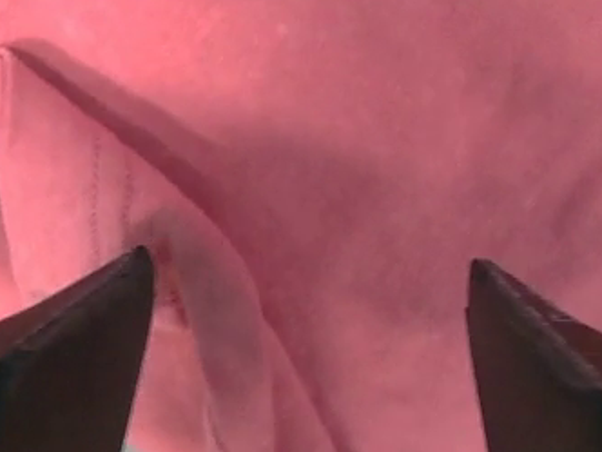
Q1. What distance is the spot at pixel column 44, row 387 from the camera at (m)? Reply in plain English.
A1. 0.100 meters, roughly.

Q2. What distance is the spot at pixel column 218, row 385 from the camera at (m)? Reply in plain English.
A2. 0.170 meters, roughly.

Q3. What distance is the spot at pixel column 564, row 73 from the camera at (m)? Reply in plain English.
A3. 0.158 meters, roughly.

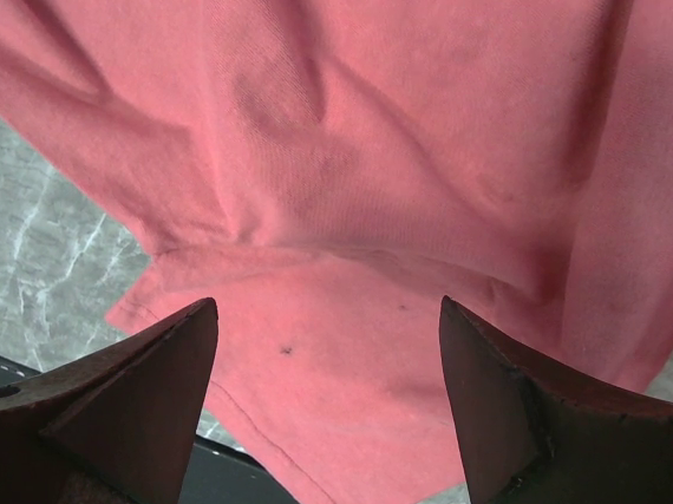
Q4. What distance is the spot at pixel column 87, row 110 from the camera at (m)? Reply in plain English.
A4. 0.190 meters, roughly.

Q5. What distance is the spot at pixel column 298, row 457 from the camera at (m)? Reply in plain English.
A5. 0.256 meters, roughly.

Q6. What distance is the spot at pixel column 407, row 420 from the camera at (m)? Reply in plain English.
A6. 0.226 meters, roughly.

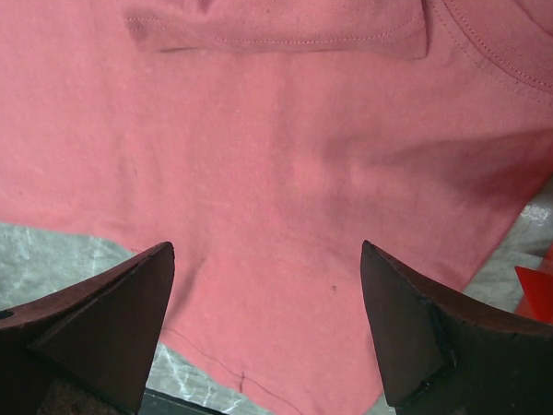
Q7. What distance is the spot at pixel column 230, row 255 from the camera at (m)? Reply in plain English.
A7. 0.254 meters, roughly.

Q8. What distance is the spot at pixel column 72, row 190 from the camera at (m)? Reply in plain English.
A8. 0.277 meters, roughly.

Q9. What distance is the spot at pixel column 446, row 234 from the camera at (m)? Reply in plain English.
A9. 0.199 meters, roughly.

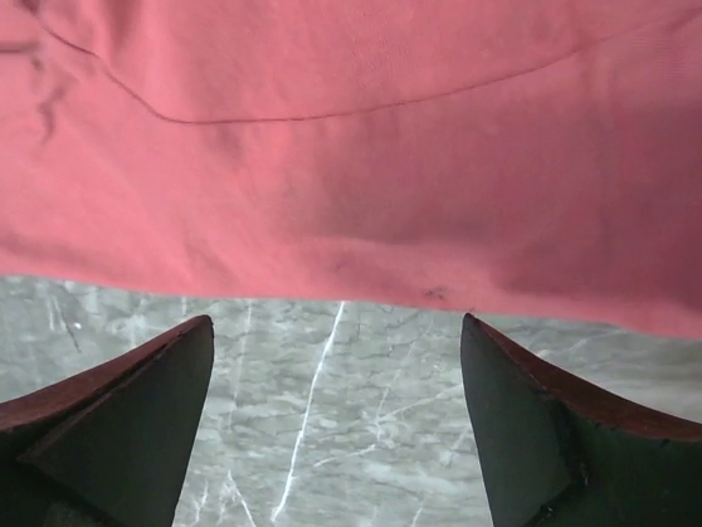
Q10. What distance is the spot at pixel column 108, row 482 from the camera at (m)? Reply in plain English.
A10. 0.086 meters, roughly.

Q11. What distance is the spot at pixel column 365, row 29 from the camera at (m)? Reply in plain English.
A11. 0.155 meters, roughly.

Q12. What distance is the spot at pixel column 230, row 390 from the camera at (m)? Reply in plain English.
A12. 0.264 meters, roughly.

